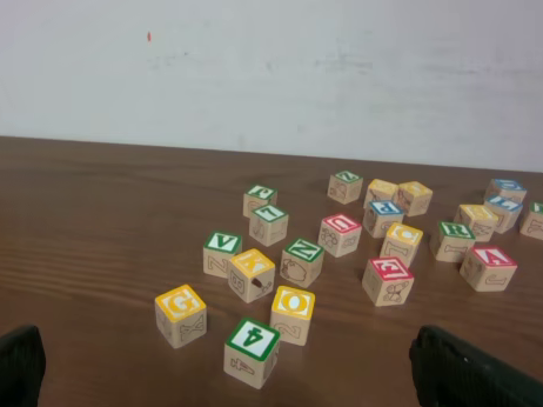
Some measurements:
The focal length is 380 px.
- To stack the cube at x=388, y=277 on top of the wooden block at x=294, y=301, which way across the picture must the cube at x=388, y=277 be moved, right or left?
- Left
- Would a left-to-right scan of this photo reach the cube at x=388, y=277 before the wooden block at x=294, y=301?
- No
